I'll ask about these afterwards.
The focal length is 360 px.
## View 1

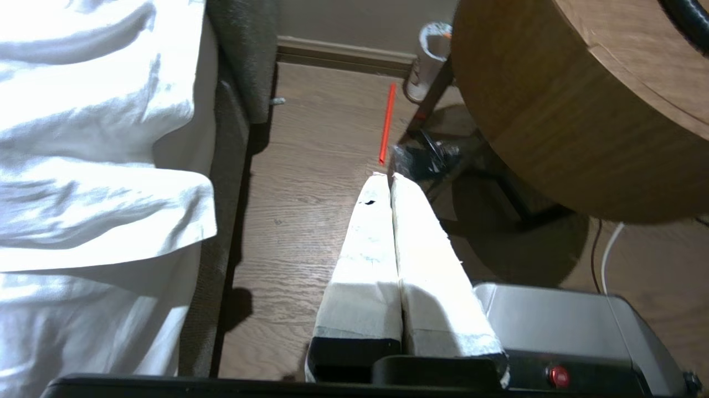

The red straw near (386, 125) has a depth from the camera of 931 mm.
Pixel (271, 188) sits 875 mm from the camera.
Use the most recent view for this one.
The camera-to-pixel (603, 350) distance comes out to 555 mm.
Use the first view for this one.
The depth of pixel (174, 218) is 253 mm.
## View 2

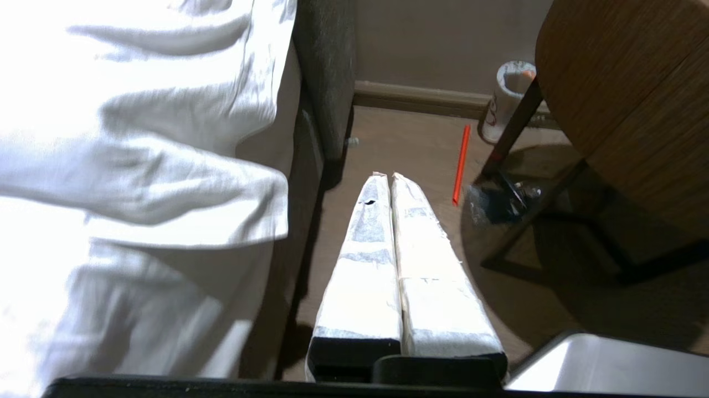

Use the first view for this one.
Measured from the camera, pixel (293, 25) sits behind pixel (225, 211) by 236 mm.
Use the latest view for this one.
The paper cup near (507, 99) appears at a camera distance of 761 mm.
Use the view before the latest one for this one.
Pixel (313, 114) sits 933 mm from the camera.
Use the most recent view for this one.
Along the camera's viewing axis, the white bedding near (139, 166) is 204 mm out.
